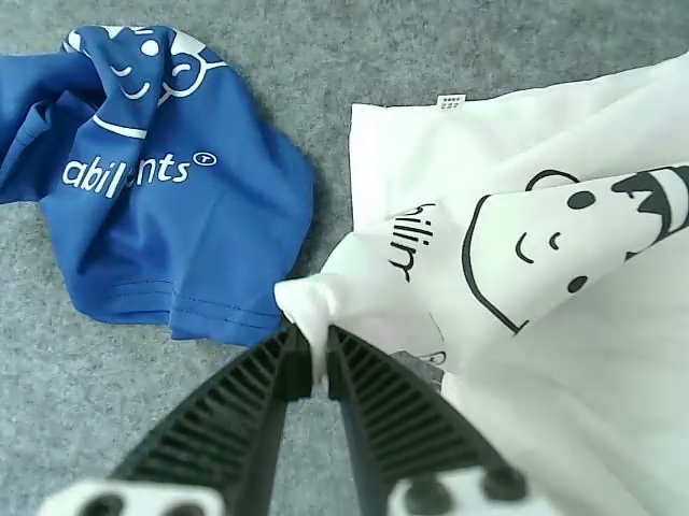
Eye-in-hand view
1. Please verify whether the lens is less than 18 centimetres from pixel x=326, y=495.
No
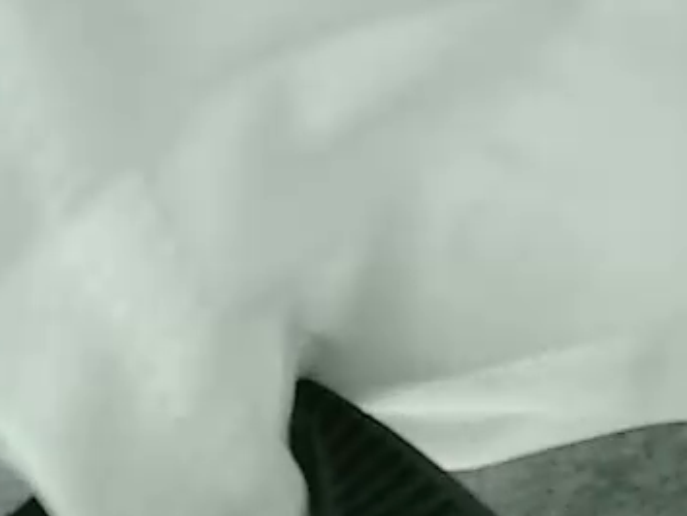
2. Please verify whether the lens is less than 33 centimetres from pixel x=643, y=489.
Yes
